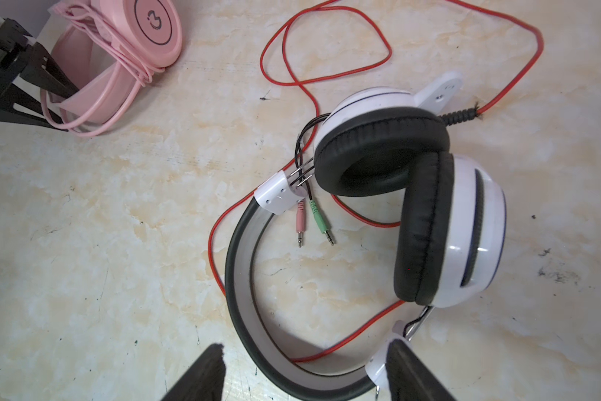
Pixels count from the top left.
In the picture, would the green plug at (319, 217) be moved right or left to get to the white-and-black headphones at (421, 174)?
right
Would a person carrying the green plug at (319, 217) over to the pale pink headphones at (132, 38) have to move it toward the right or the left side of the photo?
left
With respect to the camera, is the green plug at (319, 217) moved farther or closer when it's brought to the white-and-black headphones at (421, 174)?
closer
